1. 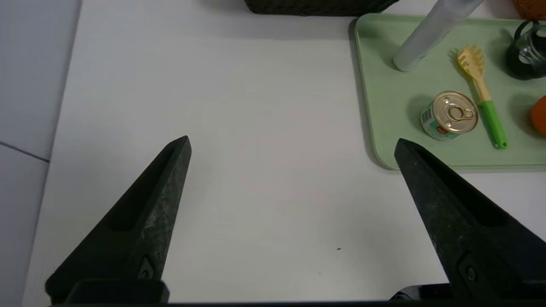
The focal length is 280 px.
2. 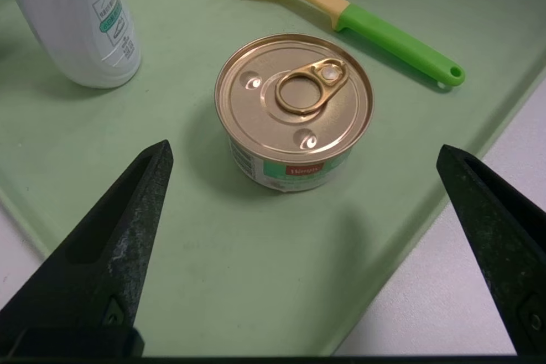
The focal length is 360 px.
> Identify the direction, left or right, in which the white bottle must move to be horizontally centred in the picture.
right
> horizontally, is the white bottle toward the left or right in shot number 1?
right
